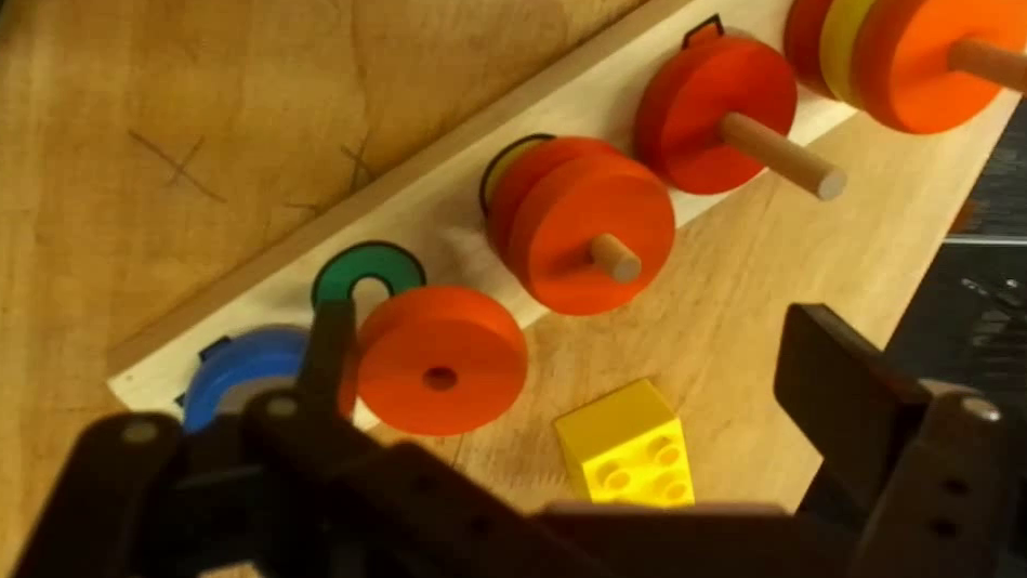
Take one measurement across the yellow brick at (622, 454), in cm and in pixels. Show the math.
Real size: about 3.4 cm
Edges: (568, 471), (683, 436)
Size in the image = sqrt((683 - 568)^2 + (471 - 436)^2) = 120 px
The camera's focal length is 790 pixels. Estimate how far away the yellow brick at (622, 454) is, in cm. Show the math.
Depth = focal length * real size / size in the image = 790 * 3.4 / 120 = 22.4 cm
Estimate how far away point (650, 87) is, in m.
0.18
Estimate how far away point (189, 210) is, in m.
0.17
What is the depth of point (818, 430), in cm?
14.6
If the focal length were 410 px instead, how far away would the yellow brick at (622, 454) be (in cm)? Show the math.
Depth = focal length * real size / size in the image = 410 * 3.4 / 120 = 11.6 cm
